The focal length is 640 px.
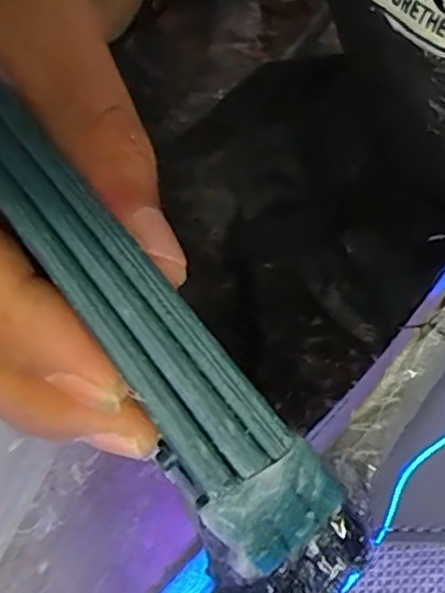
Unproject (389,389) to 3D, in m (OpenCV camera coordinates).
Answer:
(0.040, 0.022, 0.149)

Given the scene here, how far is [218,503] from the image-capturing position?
0.117 m

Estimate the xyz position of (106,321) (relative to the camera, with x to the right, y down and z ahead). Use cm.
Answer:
(-1.9, 0.4, 10.8)

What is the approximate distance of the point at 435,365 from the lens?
0.147 meters

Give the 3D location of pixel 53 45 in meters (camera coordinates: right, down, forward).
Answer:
(-0.033, -0.050, 0.130)

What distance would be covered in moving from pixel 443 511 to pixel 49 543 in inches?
8.99

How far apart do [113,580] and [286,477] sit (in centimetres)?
21.3

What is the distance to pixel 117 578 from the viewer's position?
300 millimetres

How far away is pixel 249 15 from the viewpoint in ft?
3.929

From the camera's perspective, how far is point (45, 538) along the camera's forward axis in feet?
1.006

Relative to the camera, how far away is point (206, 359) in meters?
0.114

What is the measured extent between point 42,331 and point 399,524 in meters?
0.081

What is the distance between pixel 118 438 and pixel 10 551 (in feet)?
0.697

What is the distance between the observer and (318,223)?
1.421 ft

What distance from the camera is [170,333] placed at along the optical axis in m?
0.112

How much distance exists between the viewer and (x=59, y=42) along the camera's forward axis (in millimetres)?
131
